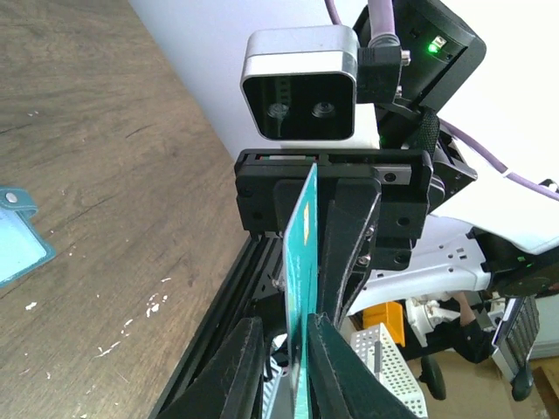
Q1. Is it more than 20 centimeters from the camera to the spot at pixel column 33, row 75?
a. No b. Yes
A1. b

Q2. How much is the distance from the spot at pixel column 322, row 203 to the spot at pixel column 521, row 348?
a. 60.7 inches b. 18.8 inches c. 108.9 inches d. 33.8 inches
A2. d

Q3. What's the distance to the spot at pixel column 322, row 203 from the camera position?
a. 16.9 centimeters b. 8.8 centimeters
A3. a

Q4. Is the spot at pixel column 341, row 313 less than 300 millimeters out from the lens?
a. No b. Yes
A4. b

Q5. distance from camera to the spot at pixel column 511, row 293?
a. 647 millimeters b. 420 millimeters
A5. b

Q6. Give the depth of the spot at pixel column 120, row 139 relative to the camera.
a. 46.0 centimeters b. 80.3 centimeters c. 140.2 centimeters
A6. a

